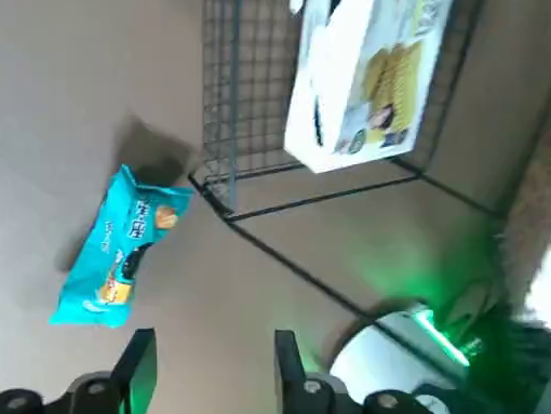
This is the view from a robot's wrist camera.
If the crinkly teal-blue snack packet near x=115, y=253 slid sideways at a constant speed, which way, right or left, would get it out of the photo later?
right

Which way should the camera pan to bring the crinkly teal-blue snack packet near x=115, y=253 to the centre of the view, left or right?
left

